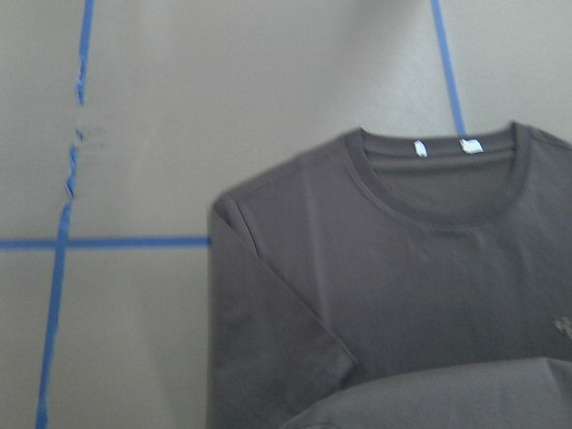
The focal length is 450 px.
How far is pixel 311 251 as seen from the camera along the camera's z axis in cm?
42.8

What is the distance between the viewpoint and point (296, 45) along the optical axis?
508 mm

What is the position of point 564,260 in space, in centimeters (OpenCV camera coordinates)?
(27.3, 4.6, 44.4)

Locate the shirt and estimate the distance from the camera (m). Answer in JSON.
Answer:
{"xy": [404, 281], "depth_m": 0.424}

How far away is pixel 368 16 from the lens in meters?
0.528

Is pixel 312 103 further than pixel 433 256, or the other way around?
pixel 312 103

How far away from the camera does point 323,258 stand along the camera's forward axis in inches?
16.79

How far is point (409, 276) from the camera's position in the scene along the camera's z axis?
1.400 feet

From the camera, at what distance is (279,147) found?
464 millimetres

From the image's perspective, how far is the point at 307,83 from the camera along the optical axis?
0.492 meters

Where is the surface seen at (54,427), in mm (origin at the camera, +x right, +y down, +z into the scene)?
(-191, 176, 364)

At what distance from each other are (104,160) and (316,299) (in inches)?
9.80

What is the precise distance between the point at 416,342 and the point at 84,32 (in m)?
0.470

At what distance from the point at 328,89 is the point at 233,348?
28.6 centimetres

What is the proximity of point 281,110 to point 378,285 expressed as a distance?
206 mm

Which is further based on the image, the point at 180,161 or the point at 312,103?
the point at 312,103

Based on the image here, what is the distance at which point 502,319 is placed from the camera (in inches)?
16.50

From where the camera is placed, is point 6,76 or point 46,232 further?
point 6,76
